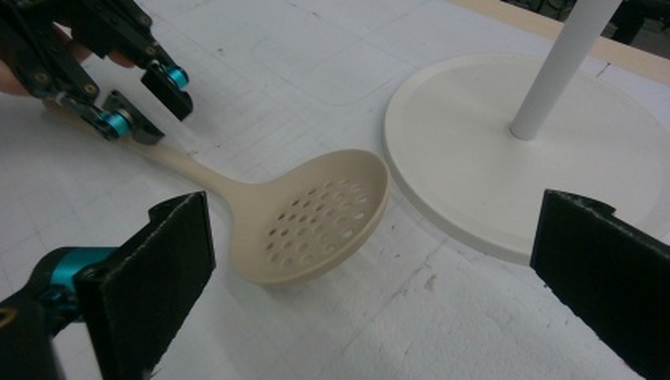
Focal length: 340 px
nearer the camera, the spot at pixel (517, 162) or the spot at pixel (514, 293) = spot at pixel (514, 293)
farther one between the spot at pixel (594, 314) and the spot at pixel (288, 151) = spot at pixel (288, 151)
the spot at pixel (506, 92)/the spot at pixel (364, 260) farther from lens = spot at pixel (506, 92)
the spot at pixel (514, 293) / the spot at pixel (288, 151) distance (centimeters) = 18.0
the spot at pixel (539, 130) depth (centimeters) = 24.7
